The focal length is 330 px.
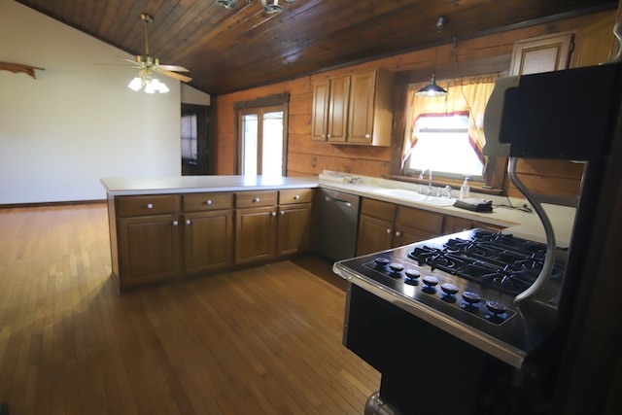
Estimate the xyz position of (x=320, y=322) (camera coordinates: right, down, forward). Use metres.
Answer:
(0.07, 0.85, 2.47)

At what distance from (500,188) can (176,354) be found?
271 cm

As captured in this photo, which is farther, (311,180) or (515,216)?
(311,180)

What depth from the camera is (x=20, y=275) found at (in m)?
2.98

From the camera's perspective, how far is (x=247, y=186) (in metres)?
3.15

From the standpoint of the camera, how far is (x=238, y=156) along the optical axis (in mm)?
6395

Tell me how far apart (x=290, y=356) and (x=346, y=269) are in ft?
3.89

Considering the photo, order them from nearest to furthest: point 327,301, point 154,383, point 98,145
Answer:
point 154,383
point 327,301
point 98,145

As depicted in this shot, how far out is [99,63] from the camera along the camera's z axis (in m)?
5.73

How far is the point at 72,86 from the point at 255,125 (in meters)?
3.06

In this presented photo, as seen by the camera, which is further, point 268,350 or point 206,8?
point 206,8

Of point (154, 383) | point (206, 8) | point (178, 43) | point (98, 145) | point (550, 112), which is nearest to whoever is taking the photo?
point (550, 112)

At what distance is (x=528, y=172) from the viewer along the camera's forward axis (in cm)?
254

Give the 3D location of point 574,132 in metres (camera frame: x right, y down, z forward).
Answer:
(0.63, -0.18, 0.79)

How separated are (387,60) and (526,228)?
241 cm

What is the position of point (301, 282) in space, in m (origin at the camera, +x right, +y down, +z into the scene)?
(-0.09, 0.70, 3.14)

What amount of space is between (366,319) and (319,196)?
2.57 m

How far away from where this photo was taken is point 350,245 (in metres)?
3.34

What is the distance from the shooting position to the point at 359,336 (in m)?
1.21

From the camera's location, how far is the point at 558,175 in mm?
2395

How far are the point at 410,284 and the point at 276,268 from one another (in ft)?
8.25

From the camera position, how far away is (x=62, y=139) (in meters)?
5.60

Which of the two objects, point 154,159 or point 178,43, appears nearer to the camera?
point 178,43
